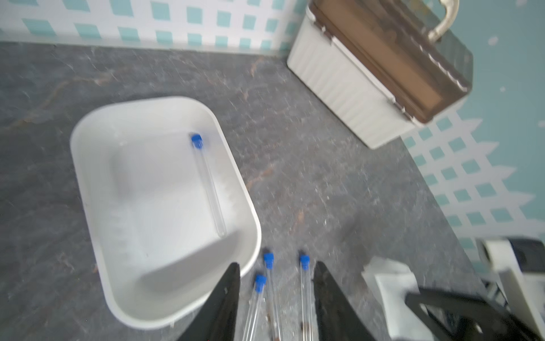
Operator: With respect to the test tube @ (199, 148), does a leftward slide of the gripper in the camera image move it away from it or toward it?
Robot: Toward it
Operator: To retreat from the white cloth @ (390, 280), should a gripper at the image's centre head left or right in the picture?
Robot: Left
